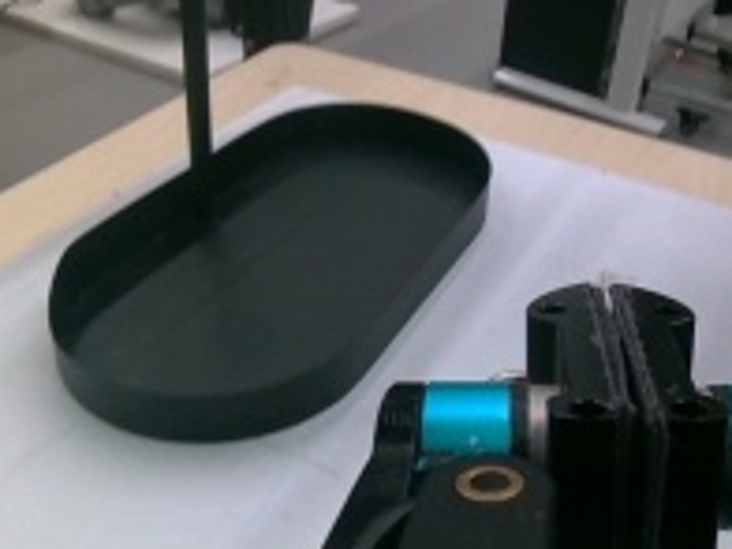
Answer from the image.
The distance separating the tray seen at <274, 270> and pixel <162, 491> is roughly 0.15 m.
From where the picture was taken, the tray seen at <274, 270> is about 0.47 m away.
The camera is separated from pixel <162, 491> by 0.34 m.
Measured from the camera, pixel <674, 132> is 2.16 m away.
The distance from pixel <655, 35> to pixel <252, 281> is 1.86 m.
The nearer to the camera, of pixel <252, 281> and pixel <674, 20>, is pixel <252, 281>.
The camera's distance to pixel <136, 308> comes out to 0.44 m.
